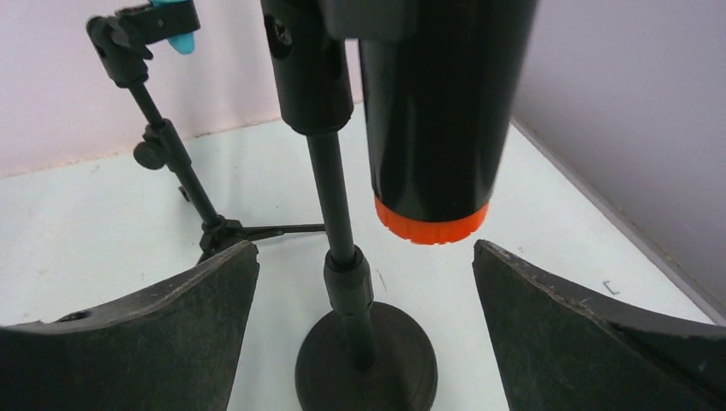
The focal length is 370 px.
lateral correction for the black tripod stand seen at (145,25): Left.
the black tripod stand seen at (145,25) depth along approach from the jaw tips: 16 centimetres.
